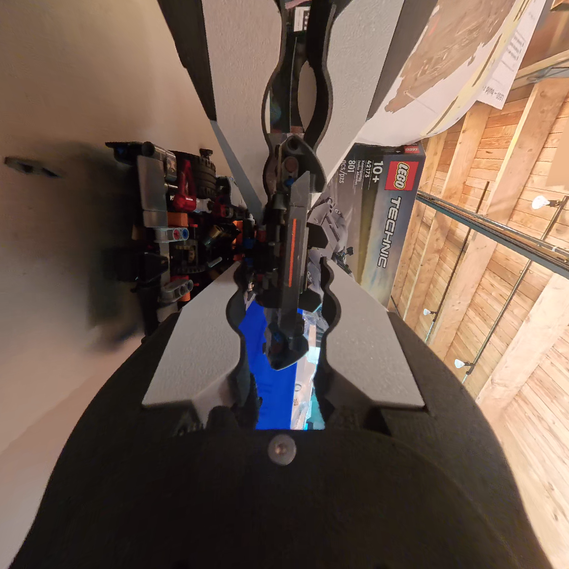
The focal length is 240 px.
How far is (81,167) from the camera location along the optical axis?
11.5 centimetres

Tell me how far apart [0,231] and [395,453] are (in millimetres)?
143

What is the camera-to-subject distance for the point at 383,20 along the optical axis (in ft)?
0.27

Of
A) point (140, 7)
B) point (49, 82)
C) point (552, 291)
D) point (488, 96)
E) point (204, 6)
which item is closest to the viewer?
point (204, 6)

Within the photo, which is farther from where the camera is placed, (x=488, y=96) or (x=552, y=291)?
(x=552, y=291)

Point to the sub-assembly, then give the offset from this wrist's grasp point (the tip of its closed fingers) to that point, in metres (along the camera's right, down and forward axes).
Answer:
[289, 246], offset (0.002, -0.002, -0.045)

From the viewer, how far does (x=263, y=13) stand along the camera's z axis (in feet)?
0.25

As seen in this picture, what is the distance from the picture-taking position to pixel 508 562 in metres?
0.04

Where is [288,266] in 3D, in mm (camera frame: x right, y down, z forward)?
(2, -8, 110)

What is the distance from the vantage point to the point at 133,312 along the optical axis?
0.16m

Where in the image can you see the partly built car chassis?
[172, 221]

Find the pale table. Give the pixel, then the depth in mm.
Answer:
[77,77], 109 mm

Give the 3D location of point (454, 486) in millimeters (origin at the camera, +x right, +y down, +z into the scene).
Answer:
(32, 38, 45)

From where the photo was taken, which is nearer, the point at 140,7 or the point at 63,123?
the point at 63,123

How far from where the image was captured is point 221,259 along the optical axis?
0.606 ft

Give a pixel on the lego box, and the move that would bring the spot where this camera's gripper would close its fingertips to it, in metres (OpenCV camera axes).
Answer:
(385, 215), offset (0.163, -0.097, 0.235)

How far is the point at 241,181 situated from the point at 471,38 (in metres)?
0.28

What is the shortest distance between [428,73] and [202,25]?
254 millimetres

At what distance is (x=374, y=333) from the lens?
8.3 cm

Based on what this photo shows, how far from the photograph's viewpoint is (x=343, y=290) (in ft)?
0.34

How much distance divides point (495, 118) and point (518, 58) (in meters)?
4.45
